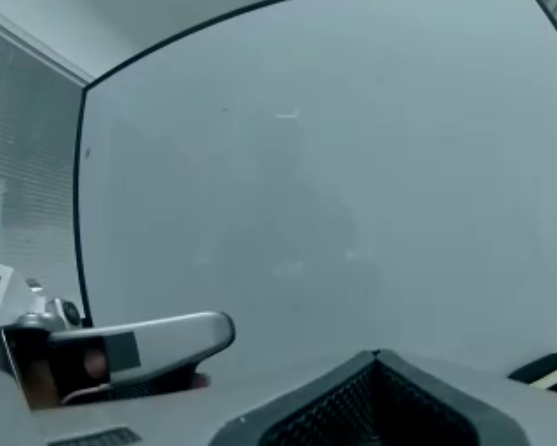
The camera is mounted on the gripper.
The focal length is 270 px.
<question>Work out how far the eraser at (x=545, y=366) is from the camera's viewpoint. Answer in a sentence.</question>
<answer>Seen from the camera, the eraser at (x=545, y=366) lies at a depth of 24.3cm.</answer>
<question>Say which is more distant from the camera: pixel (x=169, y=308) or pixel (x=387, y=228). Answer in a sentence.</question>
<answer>In this photo, of pixel (x=169, y=308) and pixel (x=387, y=228), the more distant one is pixel (x=169, y=308).</answer>
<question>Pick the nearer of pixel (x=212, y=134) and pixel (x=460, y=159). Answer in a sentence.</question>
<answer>The nearer to the camera, of pixel (x=212, y=134) and pixel (x=460, y=159), is pixel (x=460, y=159).</answer>
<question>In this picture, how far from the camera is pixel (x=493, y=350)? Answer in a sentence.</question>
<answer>Pixel (x=493, y=350) appears at a camera distance of 28.9cm.</answer>
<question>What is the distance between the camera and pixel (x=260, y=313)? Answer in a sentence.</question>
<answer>Pixel (x=260, y=313) lies at roughly 42.0cm from the camera.</answer>
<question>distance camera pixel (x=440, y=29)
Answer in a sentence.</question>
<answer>Measured from the camera, pixel (x=440, y=29) is 38.4cm away.</answer>
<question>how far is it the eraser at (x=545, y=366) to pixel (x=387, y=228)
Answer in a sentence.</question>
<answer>Taking depth into account, the eraser at (x=545, y=366) and pixel (x=387, y=228) are 34.2cm apart.</answer>
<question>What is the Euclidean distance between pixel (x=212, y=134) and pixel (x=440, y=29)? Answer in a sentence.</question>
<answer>Measured point to point, pixel (x=212, y=134) and pixel (x=440, y=29) are 47.0cm apart.</answer>
